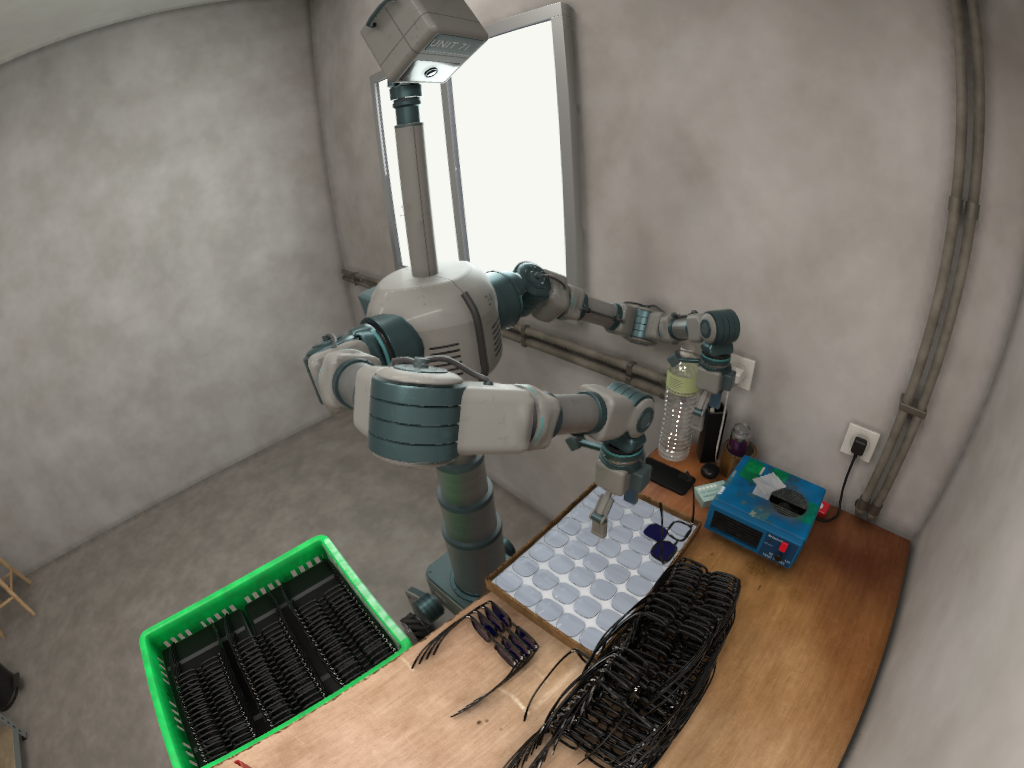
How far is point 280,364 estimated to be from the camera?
2.525 m

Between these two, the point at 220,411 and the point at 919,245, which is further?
the point at 220,411

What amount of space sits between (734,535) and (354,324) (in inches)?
100.80

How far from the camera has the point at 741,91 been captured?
29.16 inches

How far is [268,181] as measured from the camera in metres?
2.098

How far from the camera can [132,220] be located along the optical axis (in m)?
1.633

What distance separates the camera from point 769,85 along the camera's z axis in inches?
27.16

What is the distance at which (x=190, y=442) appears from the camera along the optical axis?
7.296ft

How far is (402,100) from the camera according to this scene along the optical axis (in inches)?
25.55

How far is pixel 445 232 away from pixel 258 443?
1.876 meters

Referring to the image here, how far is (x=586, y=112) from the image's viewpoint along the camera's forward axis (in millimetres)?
1046

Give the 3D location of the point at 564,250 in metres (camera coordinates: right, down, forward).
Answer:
(0.156, -0.397, 1.302)

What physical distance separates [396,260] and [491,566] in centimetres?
146.3

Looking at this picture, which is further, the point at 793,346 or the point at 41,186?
the point at 41,186

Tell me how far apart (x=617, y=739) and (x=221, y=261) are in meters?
2.630

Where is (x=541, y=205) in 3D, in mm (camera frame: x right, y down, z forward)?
(89, -537, 1291)

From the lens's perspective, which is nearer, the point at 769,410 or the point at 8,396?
the point at 769,410

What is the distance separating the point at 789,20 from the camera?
58.0cm

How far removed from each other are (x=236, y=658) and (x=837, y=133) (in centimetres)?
166.0

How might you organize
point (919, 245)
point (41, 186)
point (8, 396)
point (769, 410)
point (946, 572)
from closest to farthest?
1. point (946, 572)
2. point (919, 245)
3. point (769, 410)
4. point (41, 186)
5. point (8, 396)

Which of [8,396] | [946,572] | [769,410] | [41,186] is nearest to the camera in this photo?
[946,572]

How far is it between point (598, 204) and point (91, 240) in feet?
7.830

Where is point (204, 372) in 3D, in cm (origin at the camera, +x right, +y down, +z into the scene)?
(-176.3, -6.6, 218.7)
